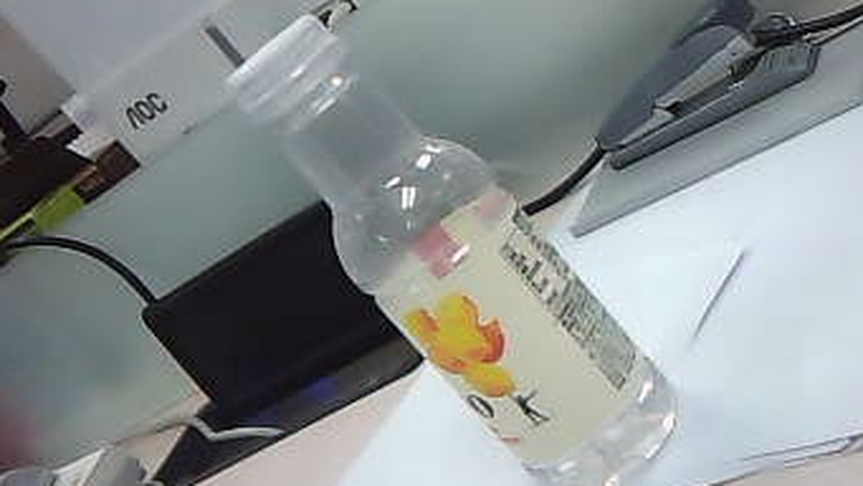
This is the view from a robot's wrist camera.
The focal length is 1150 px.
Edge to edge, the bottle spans 6.0 centimetres.
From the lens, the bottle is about 39.7 centimetres away.
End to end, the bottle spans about 20.3 centimetres.
